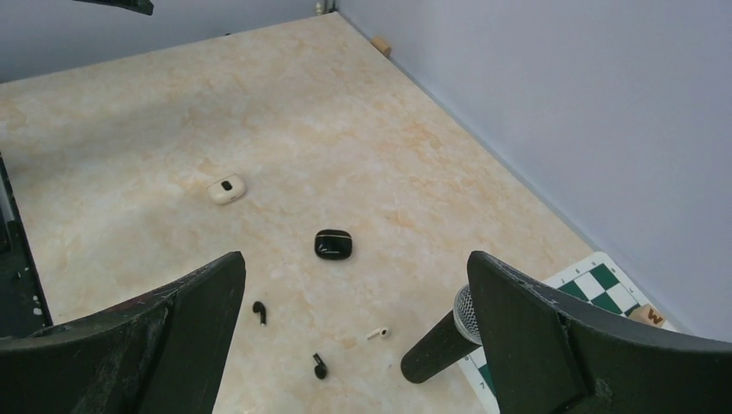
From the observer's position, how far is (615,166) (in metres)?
0.56

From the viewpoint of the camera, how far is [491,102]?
0.70 metres

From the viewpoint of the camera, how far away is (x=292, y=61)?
2.550 feet

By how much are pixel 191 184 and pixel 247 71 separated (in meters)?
0.29

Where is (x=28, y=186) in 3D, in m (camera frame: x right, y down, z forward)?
(-0.478, -0.032, 0.522)

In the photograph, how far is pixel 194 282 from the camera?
0.350 ft

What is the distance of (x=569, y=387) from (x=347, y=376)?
0.41 metres

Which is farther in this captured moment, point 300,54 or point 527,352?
point 300,54

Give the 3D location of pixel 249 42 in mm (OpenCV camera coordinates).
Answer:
(-250, -357, 793)

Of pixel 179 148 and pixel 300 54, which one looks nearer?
pixel 179 148

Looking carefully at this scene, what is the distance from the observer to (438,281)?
0.54 m

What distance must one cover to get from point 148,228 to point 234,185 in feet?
0.42

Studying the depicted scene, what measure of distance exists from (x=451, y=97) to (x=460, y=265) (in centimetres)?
38.2

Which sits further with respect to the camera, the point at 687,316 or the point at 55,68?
the point at 55,68

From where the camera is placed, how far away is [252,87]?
71.2 centimetres

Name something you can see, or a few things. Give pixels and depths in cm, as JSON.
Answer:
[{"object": "black case", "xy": [333, 244], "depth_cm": 52.2}]

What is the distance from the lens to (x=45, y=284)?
45.1 centimetres

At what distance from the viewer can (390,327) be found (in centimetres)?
49.0
